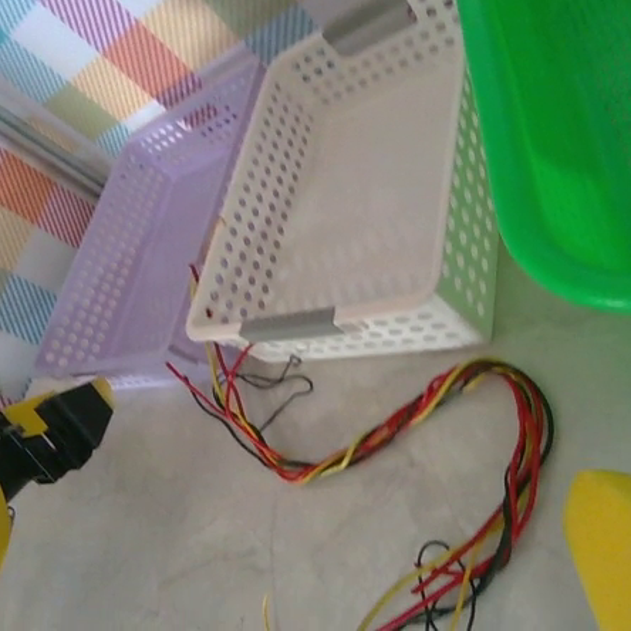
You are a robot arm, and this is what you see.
Q: Estimate how far from the lens the white basket located at (x=353, y=247) is.
A: Approx. 45.3 cm
Q: The white basket located at (x=353, y=247): left or right of the hand?
A: Right
Q: Forward distance along the gripper's axis, fingertips to the green basket located at (x=601, y=49)?
A: Approx. 33.8 cm
Q: From the hand camera, give the green basket located at (x=601, y=49)'s vertical offset from the gripper centerline.
A: 5.5 cm up
Q: Relative to my gripper, is the green basket located at (x=601, y=49) on the left or the right?
A: Right
